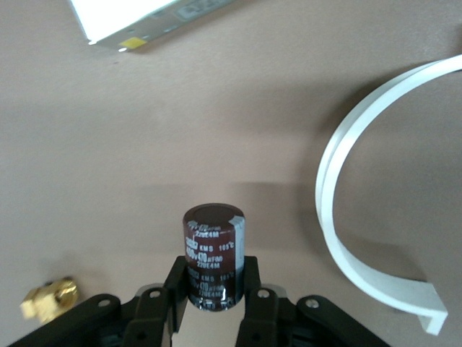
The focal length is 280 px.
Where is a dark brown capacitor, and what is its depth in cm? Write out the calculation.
Position in the image: (214, 249)
Opposite edges: (214, 203), (214, 311)
Size in the image = 311 − 203 = 108 px
Actual size ≈ 5.2 cm
Distance from the camera = focal length × actual size / size in the image = 280 × 5.2 / 108 = 13.5 cm
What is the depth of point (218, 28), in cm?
17.1
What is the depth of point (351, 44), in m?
0.17
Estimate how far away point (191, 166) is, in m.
0.20
